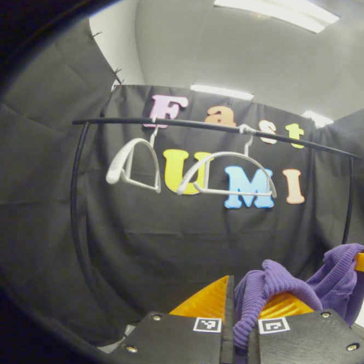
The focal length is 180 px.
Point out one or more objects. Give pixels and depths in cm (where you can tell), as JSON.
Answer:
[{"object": "rail", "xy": [215, 126], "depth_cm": 41.2}, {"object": "knitted garment", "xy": [270, 284]}]

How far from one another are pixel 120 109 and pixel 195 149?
26.59 inches

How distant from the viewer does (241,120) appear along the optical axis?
1178 mm

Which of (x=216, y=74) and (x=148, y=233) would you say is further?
(x=216, y=74)

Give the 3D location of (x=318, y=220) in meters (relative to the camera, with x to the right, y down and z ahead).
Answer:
(0.917, 0.312, 0.907)

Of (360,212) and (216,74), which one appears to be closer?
(360,212)

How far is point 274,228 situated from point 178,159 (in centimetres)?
77.7

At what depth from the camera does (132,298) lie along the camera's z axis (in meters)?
0.94

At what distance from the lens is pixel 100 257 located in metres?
0.94

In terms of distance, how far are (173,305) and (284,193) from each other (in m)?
1.18

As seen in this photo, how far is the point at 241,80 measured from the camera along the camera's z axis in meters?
2.66

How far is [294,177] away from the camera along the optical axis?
38.61 inches

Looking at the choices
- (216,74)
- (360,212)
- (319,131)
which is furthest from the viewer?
(216,74)

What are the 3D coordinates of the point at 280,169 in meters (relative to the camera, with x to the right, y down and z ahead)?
(0.633, -0.098, 1.008)

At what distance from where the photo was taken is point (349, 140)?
88.5cm

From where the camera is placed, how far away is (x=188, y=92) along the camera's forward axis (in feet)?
3.88

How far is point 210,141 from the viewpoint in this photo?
3.492ft

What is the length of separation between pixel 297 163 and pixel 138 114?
1.19 m
